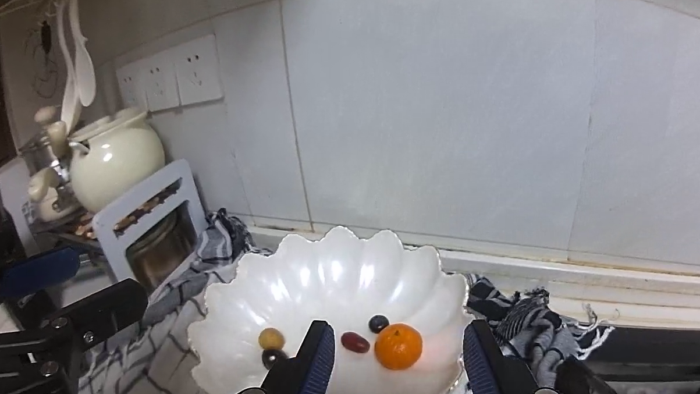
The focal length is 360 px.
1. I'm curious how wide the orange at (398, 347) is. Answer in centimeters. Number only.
4.6
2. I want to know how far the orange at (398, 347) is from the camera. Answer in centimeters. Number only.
32.8
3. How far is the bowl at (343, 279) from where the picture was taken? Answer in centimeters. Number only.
43.4
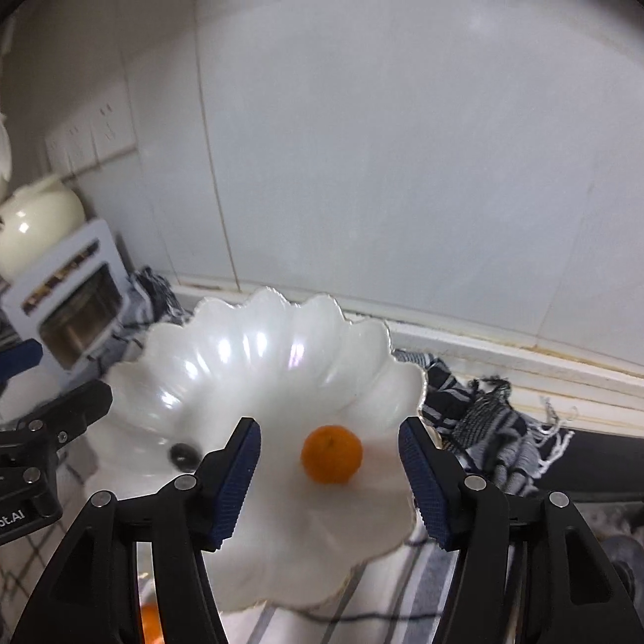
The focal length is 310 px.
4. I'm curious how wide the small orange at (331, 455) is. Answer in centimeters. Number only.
4.7
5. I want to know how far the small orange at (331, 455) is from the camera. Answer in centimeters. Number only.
21.2
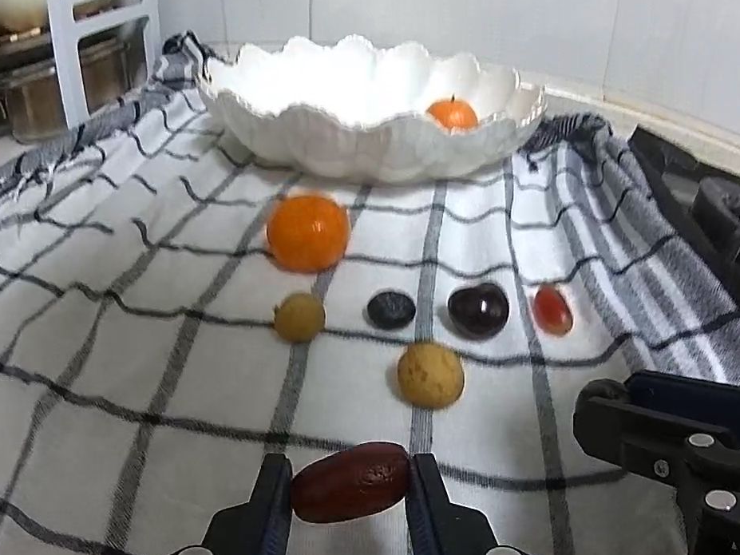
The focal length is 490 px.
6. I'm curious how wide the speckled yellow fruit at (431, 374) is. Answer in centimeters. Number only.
2.6
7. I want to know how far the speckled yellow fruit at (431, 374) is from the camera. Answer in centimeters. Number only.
18.6
